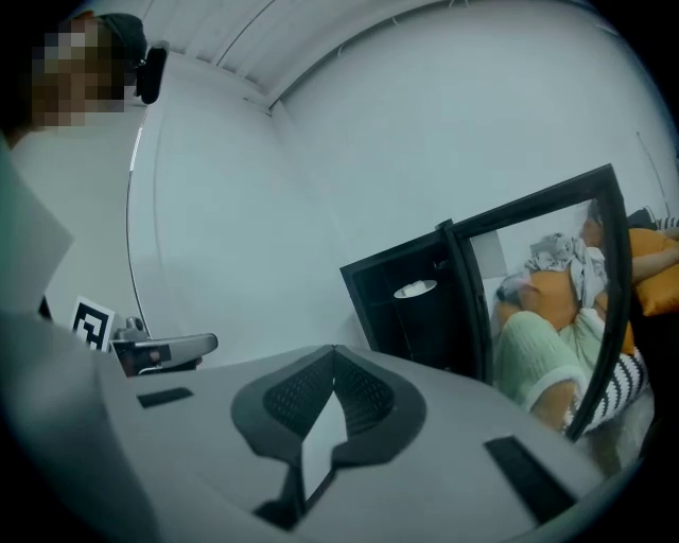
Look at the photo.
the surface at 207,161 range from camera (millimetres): 562
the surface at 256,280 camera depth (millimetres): 640
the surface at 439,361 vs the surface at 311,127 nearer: surface at 439,361
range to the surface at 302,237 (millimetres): 978
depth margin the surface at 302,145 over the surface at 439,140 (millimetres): 439
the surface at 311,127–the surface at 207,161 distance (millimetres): 877
